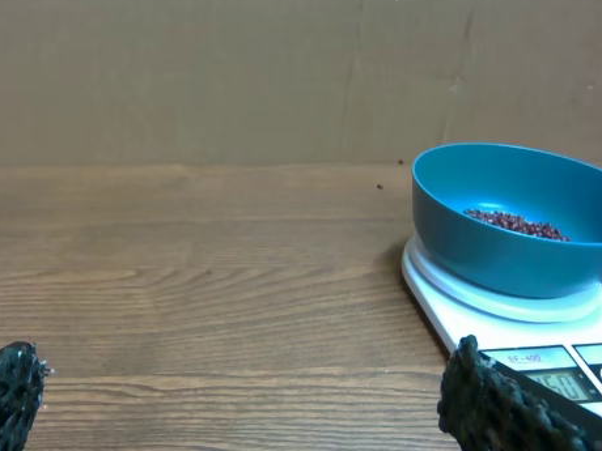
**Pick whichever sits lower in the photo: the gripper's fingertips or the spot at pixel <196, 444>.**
The spot at pixel <196, 444>.

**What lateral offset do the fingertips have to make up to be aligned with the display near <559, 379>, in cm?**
20.2 to the right

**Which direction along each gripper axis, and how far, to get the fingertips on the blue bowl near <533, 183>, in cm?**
26.3 to the right, then 7.1 down, then 29.3 forward

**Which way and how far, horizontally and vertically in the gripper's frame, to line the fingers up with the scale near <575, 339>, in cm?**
23.1 to the right, then 13.6 down

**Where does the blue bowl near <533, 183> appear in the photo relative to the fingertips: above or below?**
Above.

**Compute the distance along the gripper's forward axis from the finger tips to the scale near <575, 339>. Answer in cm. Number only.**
15.8

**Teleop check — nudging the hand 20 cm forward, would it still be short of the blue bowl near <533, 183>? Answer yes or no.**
Yes.

